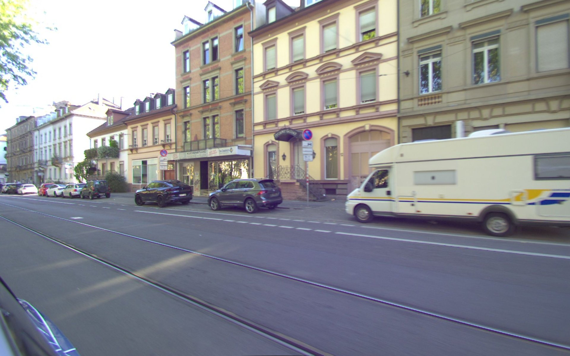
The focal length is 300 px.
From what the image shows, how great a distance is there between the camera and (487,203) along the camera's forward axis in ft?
27.0

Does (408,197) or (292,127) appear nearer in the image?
(408,197)

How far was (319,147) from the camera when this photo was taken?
18995 mm

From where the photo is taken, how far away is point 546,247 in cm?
683

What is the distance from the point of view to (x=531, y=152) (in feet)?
24.8

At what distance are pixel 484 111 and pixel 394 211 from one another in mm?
7521

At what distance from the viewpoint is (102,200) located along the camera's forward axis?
2633 cm

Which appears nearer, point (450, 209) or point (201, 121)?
point (450, 209)

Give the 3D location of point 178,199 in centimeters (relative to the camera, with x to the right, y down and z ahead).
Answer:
(-644, 141, 1869)

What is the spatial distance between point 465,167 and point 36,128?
7511 centimetres

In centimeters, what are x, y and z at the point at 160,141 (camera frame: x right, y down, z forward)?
(-1261, -359, 3114)

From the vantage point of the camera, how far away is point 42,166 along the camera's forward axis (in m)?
55.8

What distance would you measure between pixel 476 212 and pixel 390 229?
2435 mm

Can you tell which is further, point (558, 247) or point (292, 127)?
point (292, 127)

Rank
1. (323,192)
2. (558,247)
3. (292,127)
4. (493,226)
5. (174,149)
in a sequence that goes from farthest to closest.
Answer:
(174,149), (292,127), (323,192), (493,226), (558,247)

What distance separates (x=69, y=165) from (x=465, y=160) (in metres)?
54.2

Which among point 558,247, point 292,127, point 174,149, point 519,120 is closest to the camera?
point 558,247

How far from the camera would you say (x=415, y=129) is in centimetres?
1564

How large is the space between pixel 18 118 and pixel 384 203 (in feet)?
303

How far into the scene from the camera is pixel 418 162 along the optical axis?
9288 millimetres

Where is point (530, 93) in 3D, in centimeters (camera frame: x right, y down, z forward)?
(1050, -339, 1242)

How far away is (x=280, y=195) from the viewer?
14.8m

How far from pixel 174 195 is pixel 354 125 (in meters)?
11.8
